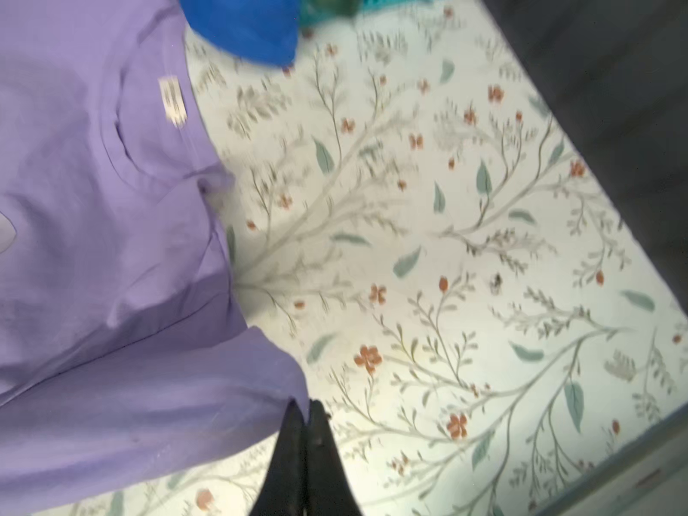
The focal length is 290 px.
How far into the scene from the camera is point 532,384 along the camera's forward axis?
0.796 feet

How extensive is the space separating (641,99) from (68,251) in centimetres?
49.4

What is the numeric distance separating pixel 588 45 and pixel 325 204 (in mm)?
286

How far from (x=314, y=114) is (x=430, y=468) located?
0.28 m

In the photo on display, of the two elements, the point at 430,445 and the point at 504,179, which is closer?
the point at 430,445

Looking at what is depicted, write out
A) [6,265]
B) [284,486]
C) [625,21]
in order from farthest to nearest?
[625,21]
[6,265]
[284,486]

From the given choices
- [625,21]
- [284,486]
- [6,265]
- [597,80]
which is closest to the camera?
[284,486]

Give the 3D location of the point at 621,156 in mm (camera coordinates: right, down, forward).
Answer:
(262, -91, 310)

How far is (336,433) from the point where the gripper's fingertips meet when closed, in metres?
0.14

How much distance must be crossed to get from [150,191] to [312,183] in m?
0.13

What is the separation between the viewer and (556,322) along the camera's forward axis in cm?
25.5

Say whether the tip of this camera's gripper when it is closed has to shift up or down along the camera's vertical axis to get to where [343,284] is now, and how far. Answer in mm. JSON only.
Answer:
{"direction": "up", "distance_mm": 29}

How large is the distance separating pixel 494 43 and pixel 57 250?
1.401 feet

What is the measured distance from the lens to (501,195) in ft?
0.88

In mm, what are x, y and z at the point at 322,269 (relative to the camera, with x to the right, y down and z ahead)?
(-19, 9, 231)

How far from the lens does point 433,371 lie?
231 millimetres

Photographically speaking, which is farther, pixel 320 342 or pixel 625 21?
pixel 625 21

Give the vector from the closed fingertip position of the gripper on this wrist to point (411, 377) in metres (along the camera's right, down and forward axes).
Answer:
(0.062, 0.035, 0.133)

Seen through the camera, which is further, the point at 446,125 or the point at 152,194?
the point at 446,125

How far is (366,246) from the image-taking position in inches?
9.48

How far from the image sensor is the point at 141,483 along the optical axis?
18.4cm

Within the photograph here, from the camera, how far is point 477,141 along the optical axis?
27.6cm

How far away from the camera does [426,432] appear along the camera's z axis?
0.22 metres

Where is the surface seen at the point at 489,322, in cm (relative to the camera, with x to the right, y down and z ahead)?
(11.3, 4.7, 24.6)

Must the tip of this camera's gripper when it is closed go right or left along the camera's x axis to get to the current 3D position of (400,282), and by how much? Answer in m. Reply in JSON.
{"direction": "right", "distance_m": 0.056}

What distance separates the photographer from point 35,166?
0.678 feet

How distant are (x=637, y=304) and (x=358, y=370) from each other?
0.778 feet
